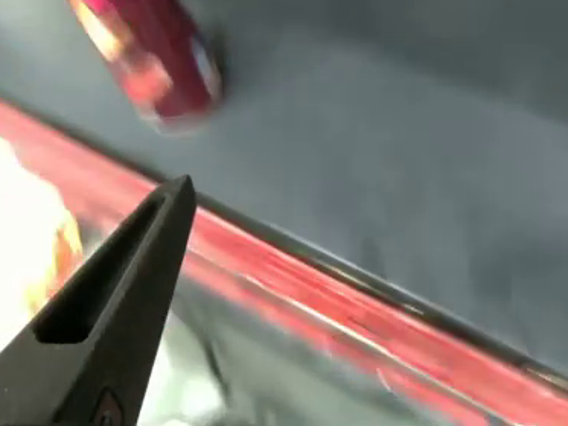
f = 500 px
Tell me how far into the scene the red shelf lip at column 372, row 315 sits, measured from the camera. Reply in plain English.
That's 0.283 meters.
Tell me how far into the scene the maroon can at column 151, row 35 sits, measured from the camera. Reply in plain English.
That's 0.276 meters.
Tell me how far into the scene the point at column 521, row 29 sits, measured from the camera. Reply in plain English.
That's 0.327 meters.
